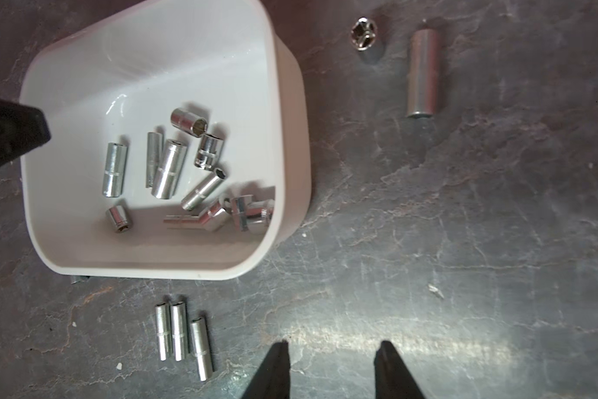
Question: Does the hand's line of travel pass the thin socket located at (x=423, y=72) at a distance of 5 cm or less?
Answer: No.

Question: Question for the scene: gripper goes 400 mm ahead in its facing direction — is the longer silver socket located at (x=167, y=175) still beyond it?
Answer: No.

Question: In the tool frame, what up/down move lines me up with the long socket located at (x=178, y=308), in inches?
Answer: 4.5 down

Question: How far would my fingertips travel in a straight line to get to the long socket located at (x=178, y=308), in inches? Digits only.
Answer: 8.7

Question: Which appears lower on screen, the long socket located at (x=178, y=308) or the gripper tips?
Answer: The gripper tips.

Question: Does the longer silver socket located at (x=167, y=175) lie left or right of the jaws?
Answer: left

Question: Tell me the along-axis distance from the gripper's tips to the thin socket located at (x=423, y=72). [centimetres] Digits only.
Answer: 12.2

